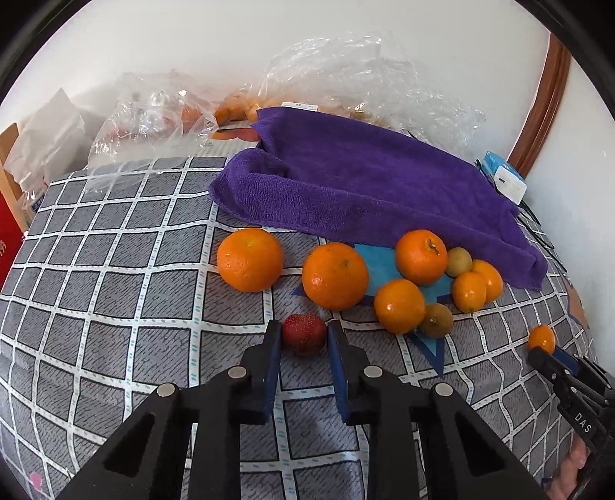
From the purple towel located at column 365, row 181 to the checked grey cloth located at column 115, row 269 it is 9.5in.
The distance between the camera and the purple towel located at column 365, row 181 comes out to 9.1in.
The 3D distance between the point at column 201, row 375 and the small red fruit located at column 303, row 333 comes to 2.3in.
